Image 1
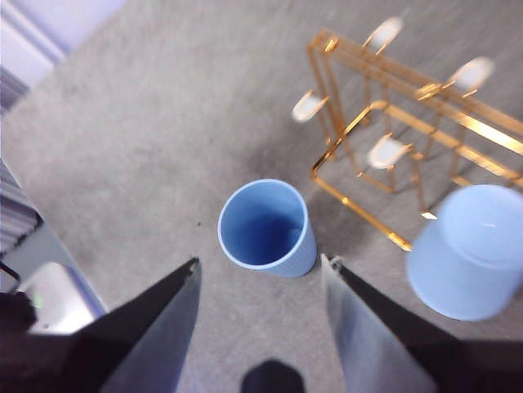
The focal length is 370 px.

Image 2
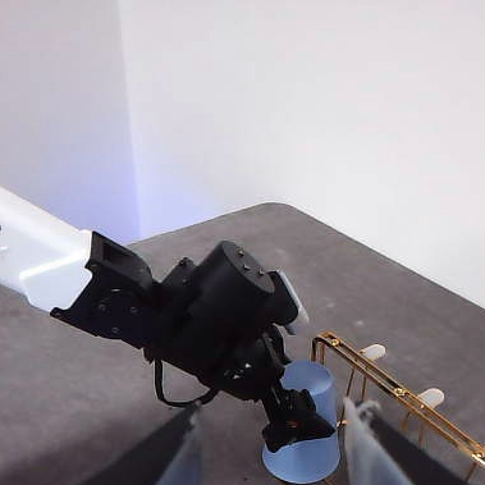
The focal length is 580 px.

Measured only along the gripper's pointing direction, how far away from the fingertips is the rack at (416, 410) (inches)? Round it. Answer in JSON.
{"value_in": 13}

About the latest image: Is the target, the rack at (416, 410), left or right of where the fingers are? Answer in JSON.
{"value": "right"}

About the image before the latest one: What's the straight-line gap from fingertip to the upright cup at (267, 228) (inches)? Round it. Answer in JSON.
{"value_in": 11}

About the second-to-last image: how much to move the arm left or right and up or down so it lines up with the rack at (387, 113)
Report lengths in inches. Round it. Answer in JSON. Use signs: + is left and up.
{"left_in": -6, "up_in": 0}

